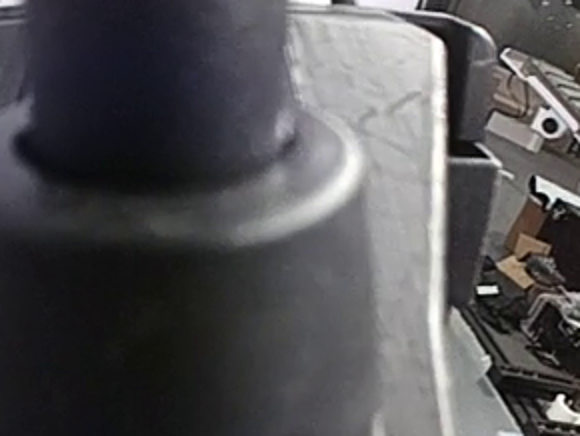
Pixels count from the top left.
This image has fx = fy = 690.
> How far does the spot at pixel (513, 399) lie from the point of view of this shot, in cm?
around 87.4 centimeters
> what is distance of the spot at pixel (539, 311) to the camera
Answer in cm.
around 314.4 centimeters
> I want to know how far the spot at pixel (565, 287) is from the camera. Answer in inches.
around 136.1 inches
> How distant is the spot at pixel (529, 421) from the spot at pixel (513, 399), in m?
around 0.051 meters
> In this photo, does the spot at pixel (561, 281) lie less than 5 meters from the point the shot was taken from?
yes
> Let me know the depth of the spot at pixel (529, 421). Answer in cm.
around 82.7 centimeters
